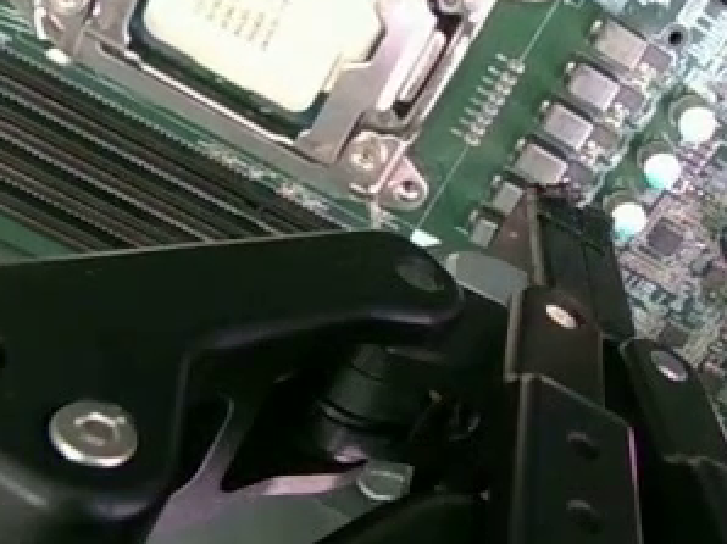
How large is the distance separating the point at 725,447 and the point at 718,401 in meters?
0.142

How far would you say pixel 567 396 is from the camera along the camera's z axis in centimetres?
10.0

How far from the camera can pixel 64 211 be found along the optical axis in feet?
0.784

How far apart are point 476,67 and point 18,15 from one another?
0.099 metres

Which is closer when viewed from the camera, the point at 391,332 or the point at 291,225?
the point at 391,332

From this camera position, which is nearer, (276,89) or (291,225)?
(276,89)

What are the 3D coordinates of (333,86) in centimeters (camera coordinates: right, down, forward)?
(-0.6, -3.9, 20.8)

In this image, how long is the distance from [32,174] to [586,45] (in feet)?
0.421

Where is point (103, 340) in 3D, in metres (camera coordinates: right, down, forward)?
(-0.022, 0.006, 0.085)

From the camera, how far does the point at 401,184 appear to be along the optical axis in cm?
22.5

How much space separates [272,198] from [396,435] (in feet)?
0.401

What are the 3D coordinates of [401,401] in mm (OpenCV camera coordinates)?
(5, 15, 111)

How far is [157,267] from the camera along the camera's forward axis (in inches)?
3.82

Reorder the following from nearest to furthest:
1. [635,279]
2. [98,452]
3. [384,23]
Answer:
[98,452] → [384,23] → [635,279]

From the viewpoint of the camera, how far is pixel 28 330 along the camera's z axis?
0.271ft

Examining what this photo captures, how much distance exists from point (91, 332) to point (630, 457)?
5.2 centimetres

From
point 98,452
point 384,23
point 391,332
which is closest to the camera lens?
point 98,452

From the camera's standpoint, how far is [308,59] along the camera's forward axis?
0.674 feet

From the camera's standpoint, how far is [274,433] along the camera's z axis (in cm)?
11.1

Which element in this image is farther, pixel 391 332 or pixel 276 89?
pixel 276 89

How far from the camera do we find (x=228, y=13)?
0.203 meters

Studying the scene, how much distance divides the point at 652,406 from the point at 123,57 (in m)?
0.147

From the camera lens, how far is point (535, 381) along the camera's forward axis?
10.0 cm
